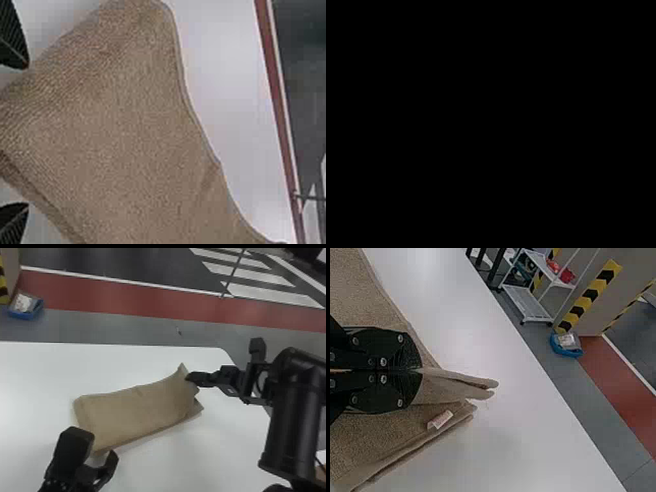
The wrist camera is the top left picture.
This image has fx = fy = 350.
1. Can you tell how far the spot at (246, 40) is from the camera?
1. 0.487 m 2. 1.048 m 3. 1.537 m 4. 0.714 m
1
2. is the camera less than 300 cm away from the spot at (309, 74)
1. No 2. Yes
1
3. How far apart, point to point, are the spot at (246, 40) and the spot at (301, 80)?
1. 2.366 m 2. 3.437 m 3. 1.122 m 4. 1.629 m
2
